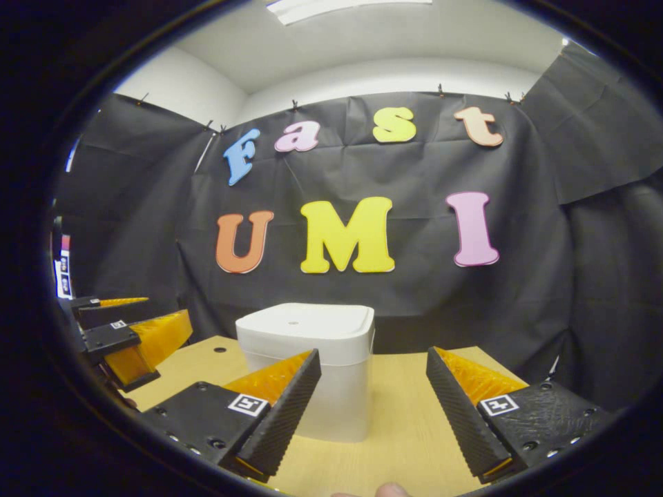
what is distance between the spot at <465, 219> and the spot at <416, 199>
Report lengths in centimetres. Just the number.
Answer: 19.0
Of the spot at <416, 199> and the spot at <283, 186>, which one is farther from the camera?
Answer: spot at <283, 186>
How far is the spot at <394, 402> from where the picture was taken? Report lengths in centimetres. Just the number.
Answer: 39.9
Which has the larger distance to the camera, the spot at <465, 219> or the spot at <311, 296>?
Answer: spot at <311, 296>
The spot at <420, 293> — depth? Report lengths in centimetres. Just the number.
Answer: 67.7
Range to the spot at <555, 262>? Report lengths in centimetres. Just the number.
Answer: 48.4
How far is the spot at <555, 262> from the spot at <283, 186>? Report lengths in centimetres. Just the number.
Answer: 113.9
